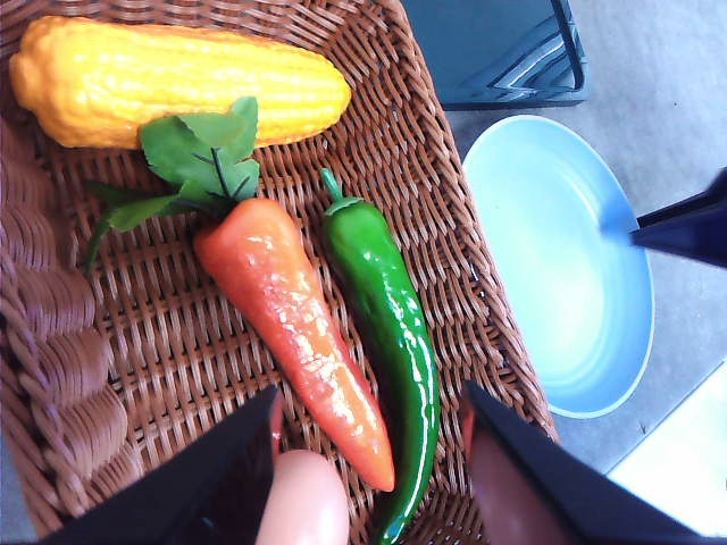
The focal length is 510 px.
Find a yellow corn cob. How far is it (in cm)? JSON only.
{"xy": [172, 85], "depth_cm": 18.3}
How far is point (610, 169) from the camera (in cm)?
44.9
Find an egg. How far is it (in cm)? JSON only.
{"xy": [304, 504], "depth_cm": 18.6}
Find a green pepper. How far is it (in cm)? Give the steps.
Position in the image: (392, 342)
Edge pixels: (363, 199), (414, 514)
Apparent size = √((414 − 363)² + (514 − 199)²) = 319 px
Actual size ≈ 14.6 cm
Depth = focal length × actual size ÷ apparent size = 510 × 14.6 ÷ 319 = 23.3 cm
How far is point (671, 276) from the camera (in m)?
0.469
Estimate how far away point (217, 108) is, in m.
0.195
